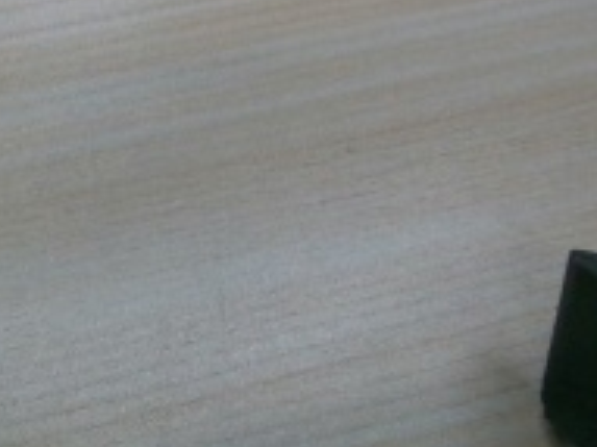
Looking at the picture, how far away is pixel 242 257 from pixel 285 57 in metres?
0.045

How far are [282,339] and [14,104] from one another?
0.213 feet

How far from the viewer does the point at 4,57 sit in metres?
0.123

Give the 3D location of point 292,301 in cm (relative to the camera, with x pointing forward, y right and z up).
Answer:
(11.0, -0.1, -1.2)

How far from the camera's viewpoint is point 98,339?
0.101 m

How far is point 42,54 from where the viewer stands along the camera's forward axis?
0.125 metres

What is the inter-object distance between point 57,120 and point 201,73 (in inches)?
1.15

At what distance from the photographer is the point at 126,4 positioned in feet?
0.444

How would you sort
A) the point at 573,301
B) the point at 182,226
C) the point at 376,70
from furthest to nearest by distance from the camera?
the point at 376,70
the point at 182,226
the point at 573,301

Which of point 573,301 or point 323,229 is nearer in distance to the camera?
point 573,301

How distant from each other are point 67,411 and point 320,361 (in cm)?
3.9

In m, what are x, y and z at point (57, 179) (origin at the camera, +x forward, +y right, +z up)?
(0.113, -0.042, 0.008)

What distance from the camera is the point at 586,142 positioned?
138 mm

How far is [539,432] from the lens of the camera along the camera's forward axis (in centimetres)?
10.8

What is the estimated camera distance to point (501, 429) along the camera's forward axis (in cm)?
10.7

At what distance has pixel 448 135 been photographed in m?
0.133

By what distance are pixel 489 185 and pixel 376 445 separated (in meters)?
0.052

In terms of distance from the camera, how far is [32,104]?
119 millimetres

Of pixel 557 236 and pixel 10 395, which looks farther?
pixel 557 236

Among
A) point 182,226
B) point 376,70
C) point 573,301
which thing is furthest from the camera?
point 376,70

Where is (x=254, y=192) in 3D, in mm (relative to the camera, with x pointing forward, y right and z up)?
(119, -8, 5)

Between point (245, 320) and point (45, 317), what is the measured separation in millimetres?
31

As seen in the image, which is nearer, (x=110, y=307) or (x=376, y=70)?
(x=110, y=307)
